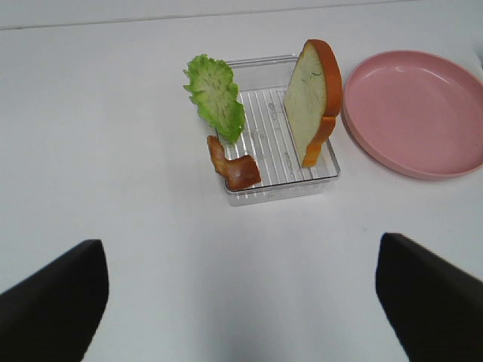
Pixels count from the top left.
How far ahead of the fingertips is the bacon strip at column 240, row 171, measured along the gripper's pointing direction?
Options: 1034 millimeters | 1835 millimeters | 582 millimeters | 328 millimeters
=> 328 millimeters
